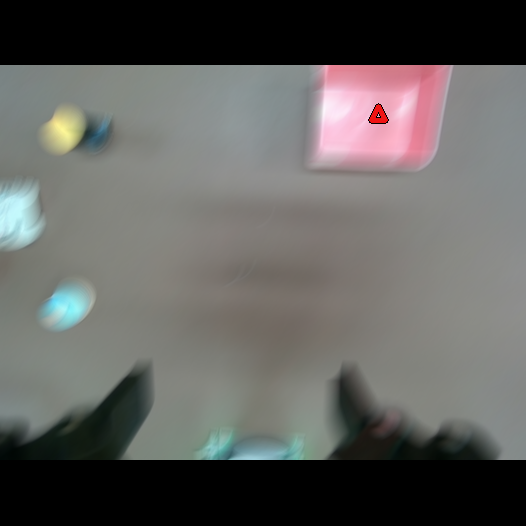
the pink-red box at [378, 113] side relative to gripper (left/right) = right
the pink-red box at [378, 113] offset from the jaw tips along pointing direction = 11.7 in
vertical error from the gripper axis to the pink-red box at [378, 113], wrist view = up 9.1 in
